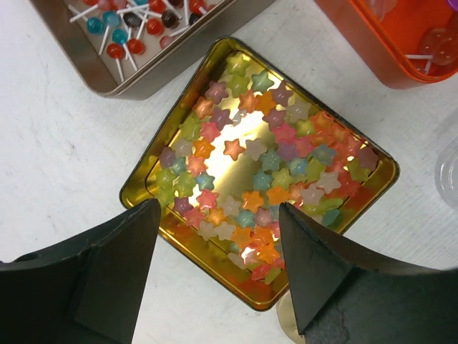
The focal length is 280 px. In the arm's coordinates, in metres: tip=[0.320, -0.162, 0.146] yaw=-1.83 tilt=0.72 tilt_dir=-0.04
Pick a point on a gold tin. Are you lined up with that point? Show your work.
Gold tin: at (136, 193)
Where the gripper would land if it went straight down: (249, 169)
Error right in the picture ≈ -0.105 m
Error up in the picture ≈ -0.024 m
Picture right, in the arm's axes = (cos(yaw), sin(yaw)) = (cos(-1.83), sin(-1.83)) = (-0.256, -0.967)
Picture up, in the arm's axes = (-sin(yaw), cos(yaw)) = (0.967, -0.256)
Move = error right × picture right + error up × picture up = -0.105 × (-0.256, -0.967) + (-0.024) × (0.967, -0.256) = (0.004, 0.108) m
New position = tip + move = (0.320, -0.162) + (0.004, 0.108) = (0.324, -0.054) m
Length of the move = √(0.004² + 0.108²) = 0.108 m
Lined up (within 0.02 m)? 0.108 ≥ 0.02, so no
